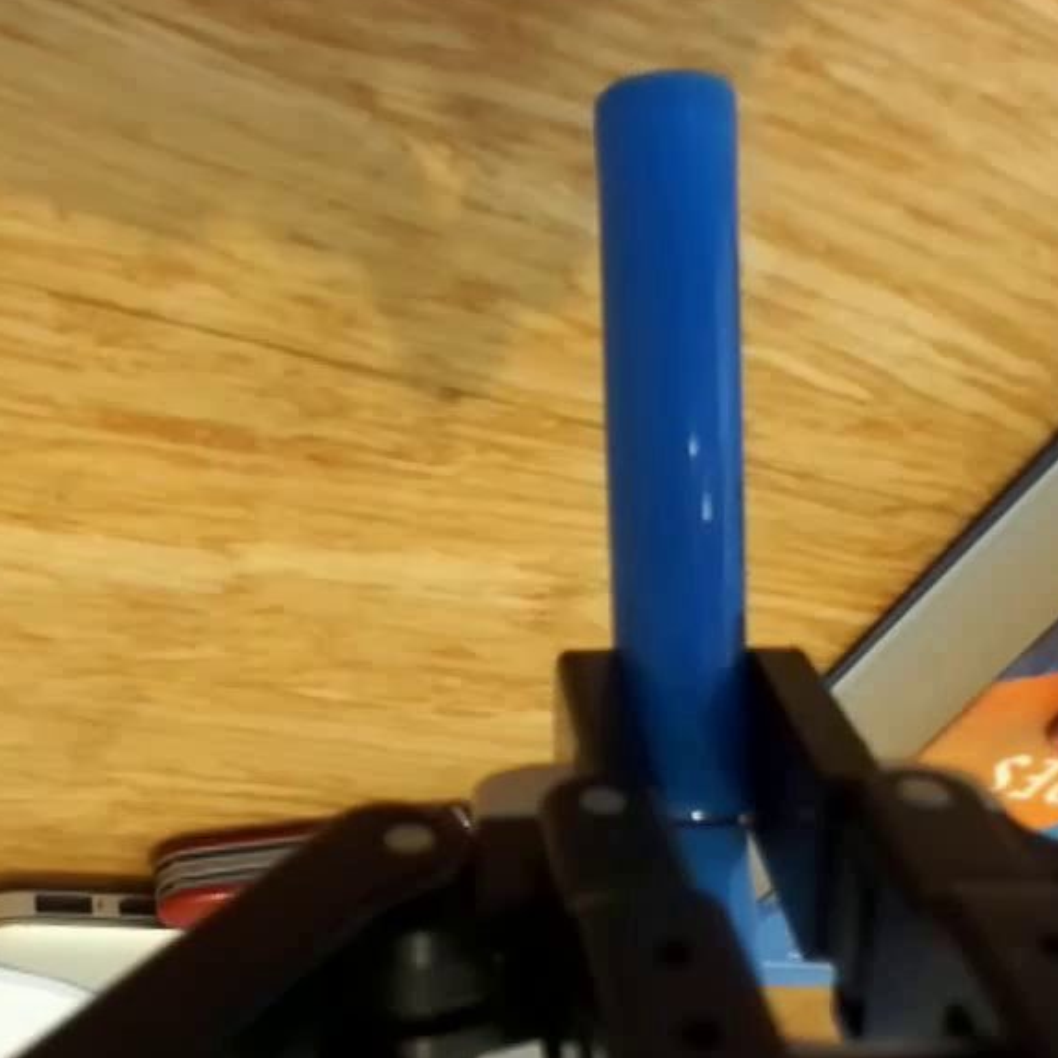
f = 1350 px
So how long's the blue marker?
87 millimetres

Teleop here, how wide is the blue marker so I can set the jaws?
16 millimetres

